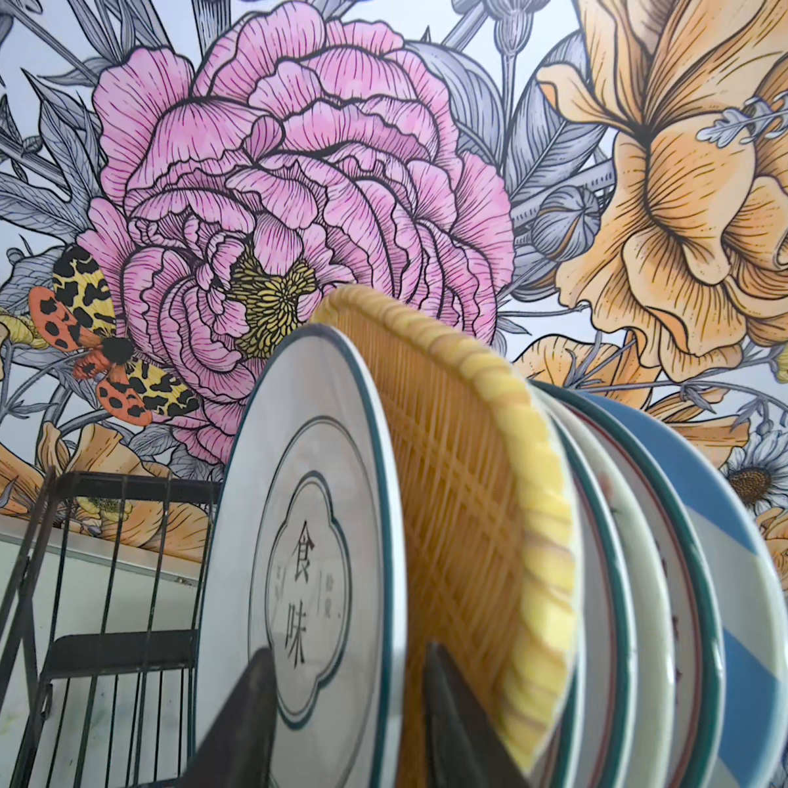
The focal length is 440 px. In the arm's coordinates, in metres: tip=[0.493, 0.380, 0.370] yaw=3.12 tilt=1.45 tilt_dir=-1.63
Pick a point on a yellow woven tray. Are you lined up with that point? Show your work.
Yellow woven tray: pixel (469, 477)
Spot straight below the gripper: (343, 671)
Offset right in the image ≈ 0.018 m
Offset up in the image ≈ 0.028 m
Image right, in the arm's axes = (cos(yaw), sin(yaw)) = (cos(3.12), sin(3.12)) = (-1.000, 0.022)
Image up, in the arm's axes = (-sin(yaw), cos(yaw)) = (-0.022, -1.000)
Move = offset right × image right + offset up × image up = 0.018 × (-1.000, 0.022) + 0.028 × (-0.022, -1.000) = (-0.019, -0.028) m
Target = tip + move = (0.493, 0.380) + (-0.019, -0.028) = (0.474, 0.352) m
Length of the move = √((-0.019)² + (-0.028)²) = 0.034 m
Lined up (within 0.02 m)? 0.034 ≥ 0.02, so no
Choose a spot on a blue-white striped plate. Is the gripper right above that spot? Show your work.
Blue-white striped plate: pixel (743, 580)
Spot straight below the gripper: (343, 671)
Offset right in the image ≈ 0.146 m
Offset up in the image ≈ 0.049 m
Image right, in the arm's axes = (cos(yaw), sin(yaw)) = (cos(3.12), sin(3.12)) = (-1.000, 0.022)
Image up, in the arm's axes = (-sin(yaw), cos(yaw)) = (-0.022, -1.000)
Move = offset right × image right + offset up × image up = 0.146 × (-1.000, 0.022) + 0.049 × (-0.022, -1.000) = (-0.147, -0.046) m
Target = tip + move = (0.493, 0.380) + (-0.147, -0.046) = (0.346, 0.334) m
Length of the move = √((-0.147)² + (-0.046)²) = 0.154 m
Lined up (within 0.02 m)? 0.154 ≥ 0.02, so no
